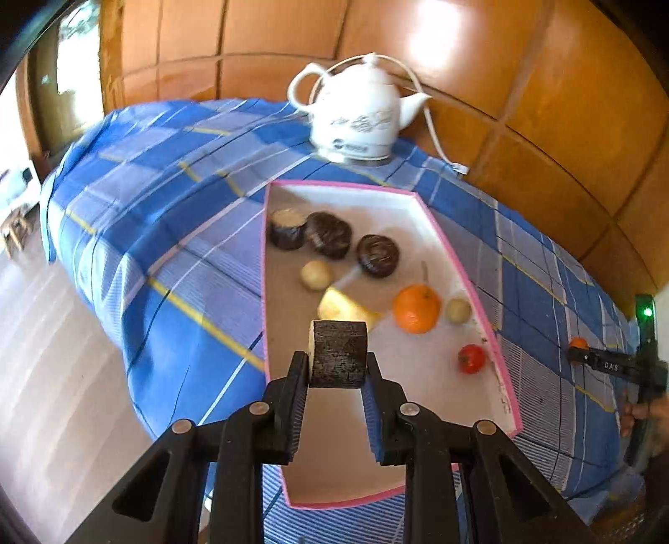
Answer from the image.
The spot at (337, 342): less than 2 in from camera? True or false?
false
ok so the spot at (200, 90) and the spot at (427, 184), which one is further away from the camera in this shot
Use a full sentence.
Measured from the camera, the farther of the spot at (200, 90) and the spot at (427, 184) is the spot at (200, 90).
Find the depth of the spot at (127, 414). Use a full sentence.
The distance from the camera to the spot at (127, 414) is 6.2 in.
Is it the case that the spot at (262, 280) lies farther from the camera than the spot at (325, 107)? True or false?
false
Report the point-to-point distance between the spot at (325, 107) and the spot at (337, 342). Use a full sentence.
The vector from the spot at (325, 107) to the spot at (337, 342) has a length of 15.1 in.
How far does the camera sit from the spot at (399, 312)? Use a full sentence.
The z-distance from the camera to the spot at (399, 312) is 7.9 in.
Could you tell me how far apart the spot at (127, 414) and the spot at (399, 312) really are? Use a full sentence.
The distance of the spot at (127, 414) from the spot at (399, 312) is about 10.3 in.
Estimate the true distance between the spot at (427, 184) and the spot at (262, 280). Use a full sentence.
Measured in 3D, the distance from the spot at (427, 184) to the spot at (262, 280) is 13.8 in.
